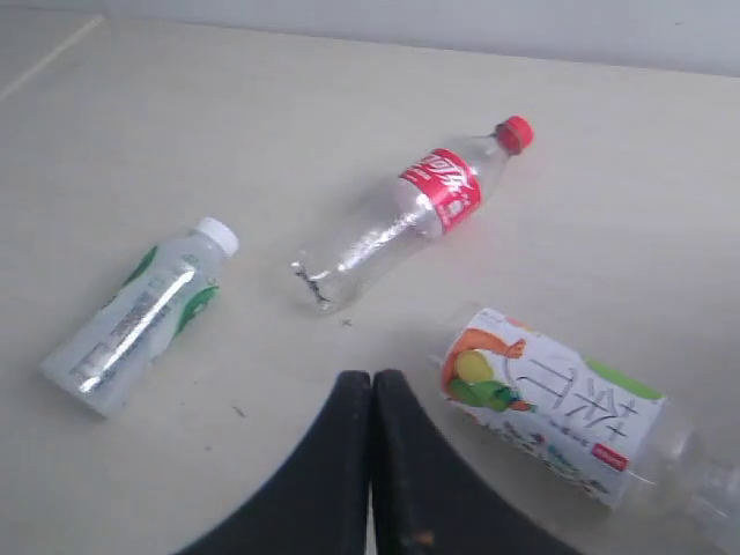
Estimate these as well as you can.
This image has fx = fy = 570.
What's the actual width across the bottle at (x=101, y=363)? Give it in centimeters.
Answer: ~5.4 centimeters.
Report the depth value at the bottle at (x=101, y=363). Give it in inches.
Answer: ~16.5 inches.
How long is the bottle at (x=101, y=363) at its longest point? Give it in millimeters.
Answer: ~174 millimeters.
